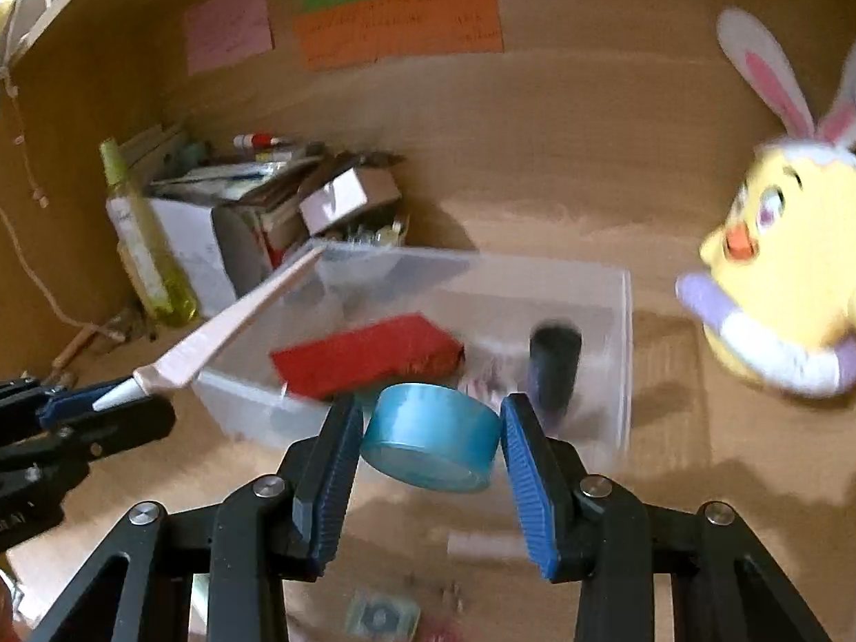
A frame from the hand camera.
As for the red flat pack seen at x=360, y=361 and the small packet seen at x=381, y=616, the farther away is the red flat pack.
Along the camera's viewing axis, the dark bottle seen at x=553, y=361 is 0.19 m out.
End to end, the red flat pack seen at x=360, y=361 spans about 0.13 m.
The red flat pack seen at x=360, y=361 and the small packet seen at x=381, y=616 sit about 0.16 m from each other.
